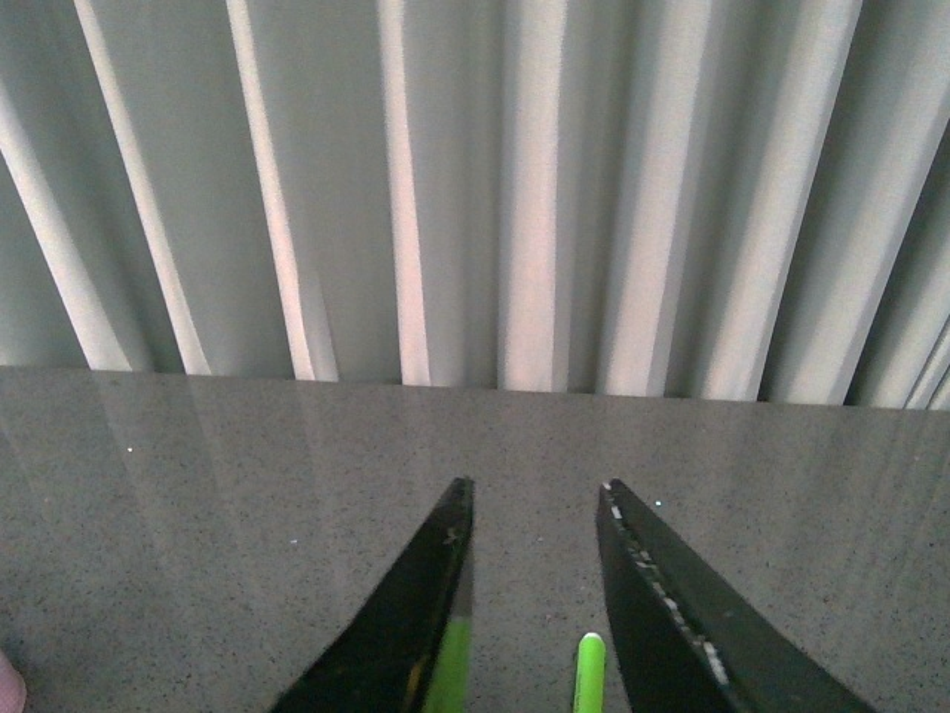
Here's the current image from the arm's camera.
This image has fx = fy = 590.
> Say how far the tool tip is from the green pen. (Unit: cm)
30.9cm
